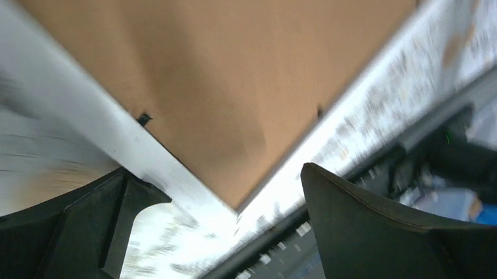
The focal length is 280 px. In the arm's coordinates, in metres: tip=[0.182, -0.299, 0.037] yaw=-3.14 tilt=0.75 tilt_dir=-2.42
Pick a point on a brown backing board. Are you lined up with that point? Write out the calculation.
Brown backing board: at (220, 50)
Going straight down, the gripper lands at: (198, 149)
Gap right in the picture ≈ 0.015 m
Gap up in the picture ≈ 0.055 m
Picture right, in the arm's axes = (cos(yaw), sin(yaw)) = (cos(-3.14), sin(-3.14)) = (-1.000, -0.002)
Picture up, in the arm's axes = (-sin(yaw), cos(yaw)) = (0.002, -1.000)
Move = gap right × picture right + gap up × picture up = 0.015 × (-1.000, -0.002) + 0.055 × (0.002, -1.000) = (-0.015, -0.055) m
New position = tip + move = (0.182, -0.299) + (-0.015, -0.055) = (0.167, -0.354) m
Distance to move = √((-0.015)² + (-0.055)²) = 0.057 m
Lined up (within 0.02 m)? 0.057 ≥ 0.02, so no
